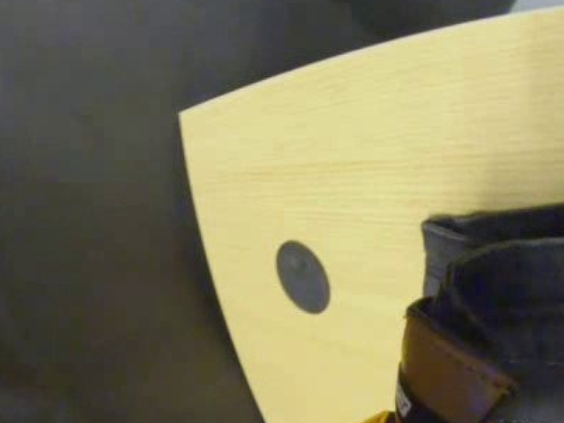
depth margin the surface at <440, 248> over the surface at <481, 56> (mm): 32
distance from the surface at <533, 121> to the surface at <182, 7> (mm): 350
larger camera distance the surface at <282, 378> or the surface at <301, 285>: surface at <282, 378>
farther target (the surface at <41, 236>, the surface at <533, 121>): surface at <41, 236>
